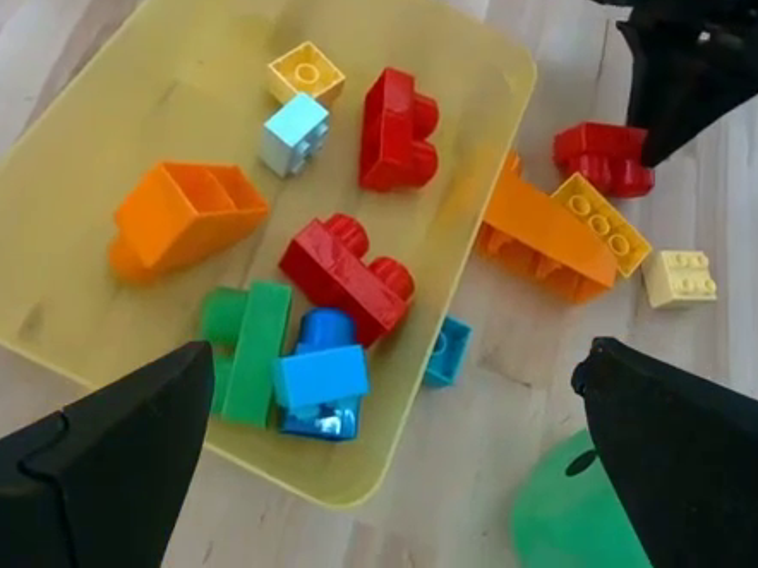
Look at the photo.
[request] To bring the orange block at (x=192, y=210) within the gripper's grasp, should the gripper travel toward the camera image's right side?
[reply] no
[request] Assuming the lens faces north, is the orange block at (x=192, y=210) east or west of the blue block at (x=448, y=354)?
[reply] west
